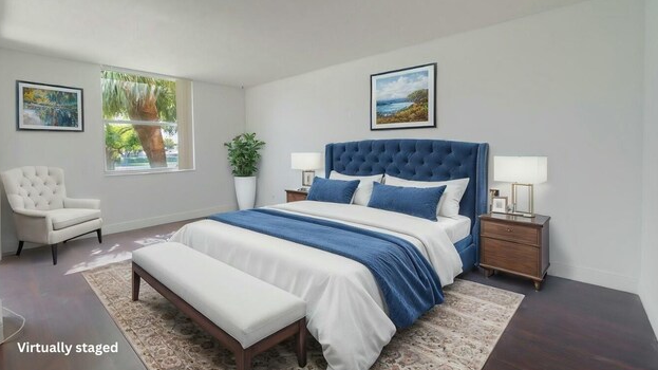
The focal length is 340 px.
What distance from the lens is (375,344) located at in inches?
74.1

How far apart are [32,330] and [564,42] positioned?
4791 mm

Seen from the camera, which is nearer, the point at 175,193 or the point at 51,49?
the point at 51,49

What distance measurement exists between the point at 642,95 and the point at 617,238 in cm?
119

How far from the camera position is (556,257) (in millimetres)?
3226

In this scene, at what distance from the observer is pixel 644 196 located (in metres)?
2.70

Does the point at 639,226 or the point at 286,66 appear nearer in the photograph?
the point at 639,226

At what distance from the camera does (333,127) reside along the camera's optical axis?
16.6ft

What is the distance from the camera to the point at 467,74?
12.1ft

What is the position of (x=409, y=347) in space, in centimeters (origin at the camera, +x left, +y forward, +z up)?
(-50, 210, -101)

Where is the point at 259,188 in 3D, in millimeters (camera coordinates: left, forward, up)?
(1330, 6458, -72)

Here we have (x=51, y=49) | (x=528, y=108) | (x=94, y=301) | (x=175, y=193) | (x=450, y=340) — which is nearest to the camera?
(x=450, y=340)

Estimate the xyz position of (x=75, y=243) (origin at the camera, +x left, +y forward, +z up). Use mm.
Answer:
(3329, 4439, -770)

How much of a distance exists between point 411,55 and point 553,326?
10.4 ft

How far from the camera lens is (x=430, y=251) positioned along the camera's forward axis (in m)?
2.59

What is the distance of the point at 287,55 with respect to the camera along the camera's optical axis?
442 centimetres

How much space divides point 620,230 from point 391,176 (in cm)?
220

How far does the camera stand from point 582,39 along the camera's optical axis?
2985 millimetres

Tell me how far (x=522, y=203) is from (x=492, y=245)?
60 cm

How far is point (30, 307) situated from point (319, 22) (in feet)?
11.3

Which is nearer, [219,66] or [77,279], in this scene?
[77,279]

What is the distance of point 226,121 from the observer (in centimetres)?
637

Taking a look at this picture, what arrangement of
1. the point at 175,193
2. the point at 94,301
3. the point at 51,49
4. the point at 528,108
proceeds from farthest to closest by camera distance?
1. the point at 175,193
2. the point at 51,49
3. the point at 528,108
4. the point at 94,301
